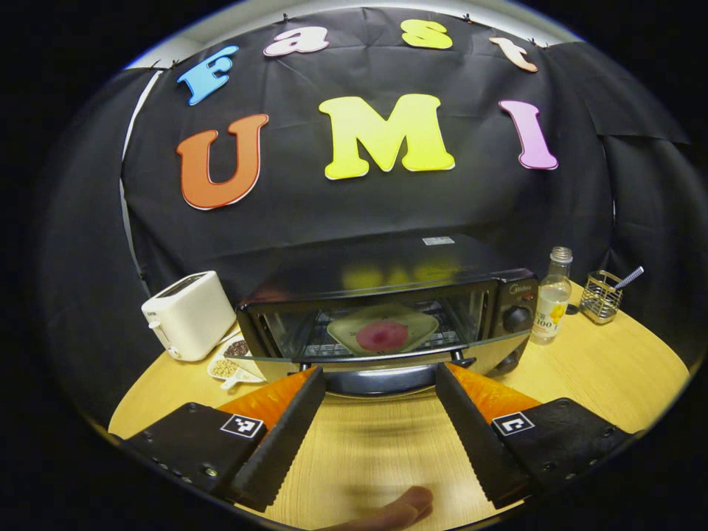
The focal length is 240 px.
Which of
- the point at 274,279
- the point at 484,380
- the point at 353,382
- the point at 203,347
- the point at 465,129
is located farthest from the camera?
the point at 465,129

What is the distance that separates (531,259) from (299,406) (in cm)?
73.1

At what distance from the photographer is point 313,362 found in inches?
5.72

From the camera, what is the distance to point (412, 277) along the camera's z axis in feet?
0.735

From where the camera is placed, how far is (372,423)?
0.760 feet

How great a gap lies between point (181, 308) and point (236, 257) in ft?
0.843

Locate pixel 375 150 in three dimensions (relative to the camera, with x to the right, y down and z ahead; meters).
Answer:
(0.043, -0.316, 0.505)

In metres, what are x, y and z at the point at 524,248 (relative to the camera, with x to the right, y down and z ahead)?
(0.488, -0.061, 0.549)

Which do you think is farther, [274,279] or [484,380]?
[274,279]

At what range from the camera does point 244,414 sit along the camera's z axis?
0.261 ft

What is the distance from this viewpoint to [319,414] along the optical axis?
259mm

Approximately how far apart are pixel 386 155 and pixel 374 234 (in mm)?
222

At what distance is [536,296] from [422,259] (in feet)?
0.470

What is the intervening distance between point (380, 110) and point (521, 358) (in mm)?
674

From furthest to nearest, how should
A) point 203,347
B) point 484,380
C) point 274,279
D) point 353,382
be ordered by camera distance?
1. point 203,347
2. point 274,279
3. point 353,382
4. point 484,380

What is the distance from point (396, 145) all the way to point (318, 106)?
0.242m

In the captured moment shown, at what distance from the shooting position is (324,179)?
1.733 feet

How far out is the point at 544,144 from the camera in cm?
43.1

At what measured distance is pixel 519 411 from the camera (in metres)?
0.058

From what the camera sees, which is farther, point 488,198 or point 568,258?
point 488,198

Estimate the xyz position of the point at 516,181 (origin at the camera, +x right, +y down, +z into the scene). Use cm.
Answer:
(43.1, -26.8, 48.9)

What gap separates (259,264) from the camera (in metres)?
0.588
